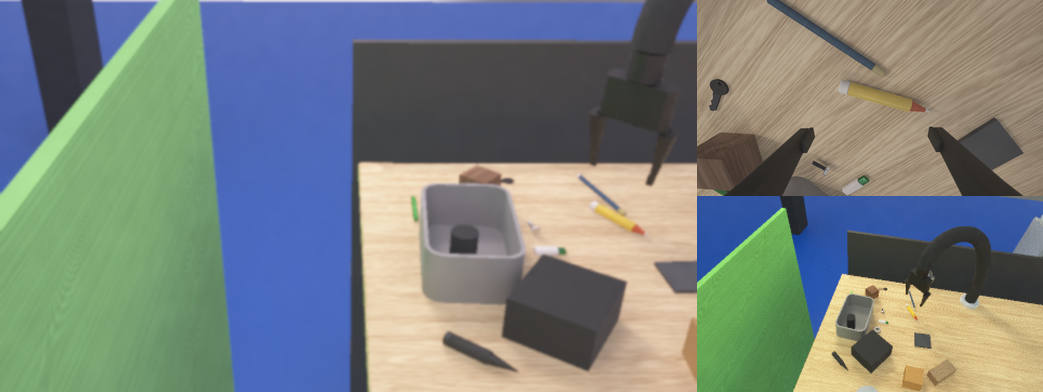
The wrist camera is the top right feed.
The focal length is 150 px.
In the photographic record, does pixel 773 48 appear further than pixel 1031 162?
No

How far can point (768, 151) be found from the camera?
0.722ft

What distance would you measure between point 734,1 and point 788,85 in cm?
9.3

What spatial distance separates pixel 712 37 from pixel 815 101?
12.6cm

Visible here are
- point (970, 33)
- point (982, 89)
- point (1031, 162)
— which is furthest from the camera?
point (1031, 162)

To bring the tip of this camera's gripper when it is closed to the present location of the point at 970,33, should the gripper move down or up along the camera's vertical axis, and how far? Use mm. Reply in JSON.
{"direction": "up", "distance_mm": 88}

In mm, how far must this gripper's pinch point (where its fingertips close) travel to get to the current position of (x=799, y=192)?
188

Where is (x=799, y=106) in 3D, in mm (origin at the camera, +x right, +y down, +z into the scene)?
(-88, 11, 190)

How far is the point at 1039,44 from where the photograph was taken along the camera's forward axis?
0.497ft

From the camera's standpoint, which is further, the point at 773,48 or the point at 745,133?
the point at 745,133

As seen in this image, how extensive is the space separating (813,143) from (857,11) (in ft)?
0.57

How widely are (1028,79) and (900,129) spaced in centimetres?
15.0

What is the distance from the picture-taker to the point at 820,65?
0.17 m

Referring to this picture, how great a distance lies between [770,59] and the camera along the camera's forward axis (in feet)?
0.56

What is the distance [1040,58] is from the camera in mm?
156

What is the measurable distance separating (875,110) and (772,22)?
0.14 meters

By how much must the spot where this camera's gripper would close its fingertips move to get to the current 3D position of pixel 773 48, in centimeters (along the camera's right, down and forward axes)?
(-10.6, -7.8, 5.8)

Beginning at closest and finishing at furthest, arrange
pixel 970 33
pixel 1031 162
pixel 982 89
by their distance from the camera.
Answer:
pixel 970 33 < pixel 982 89 < pixel 1031 162

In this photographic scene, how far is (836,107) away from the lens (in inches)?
7.40

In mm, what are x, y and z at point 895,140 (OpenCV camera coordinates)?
(34, 58, 203)

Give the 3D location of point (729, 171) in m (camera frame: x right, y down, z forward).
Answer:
(-0.162, 0.084, 0.174)

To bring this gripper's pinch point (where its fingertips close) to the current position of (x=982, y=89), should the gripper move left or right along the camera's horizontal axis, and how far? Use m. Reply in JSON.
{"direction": "right", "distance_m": 0.127}

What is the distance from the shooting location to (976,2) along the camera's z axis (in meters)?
0.14

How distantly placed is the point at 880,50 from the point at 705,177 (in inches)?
9.78

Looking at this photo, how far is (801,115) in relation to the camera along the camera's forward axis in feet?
0.64

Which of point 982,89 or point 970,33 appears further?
point 982,89

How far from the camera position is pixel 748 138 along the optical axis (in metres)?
0.20
